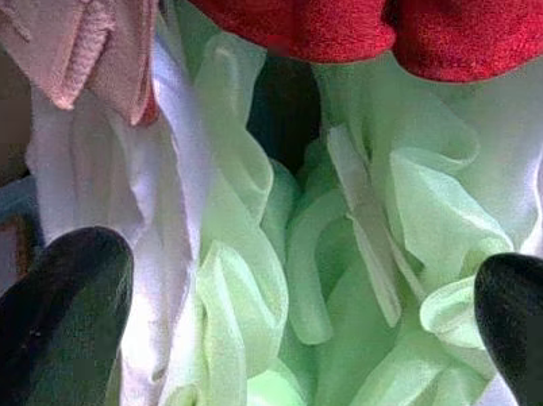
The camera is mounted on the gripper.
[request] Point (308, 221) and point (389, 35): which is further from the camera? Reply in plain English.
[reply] That's point (308, 221).
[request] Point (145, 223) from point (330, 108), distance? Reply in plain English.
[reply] About 0.224 meters apart.
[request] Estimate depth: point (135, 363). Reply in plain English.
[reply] Roughly 0.189 meters.
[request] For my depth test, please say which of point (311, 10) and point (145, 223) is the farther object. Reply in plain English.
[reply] Point (145, 223) is further.
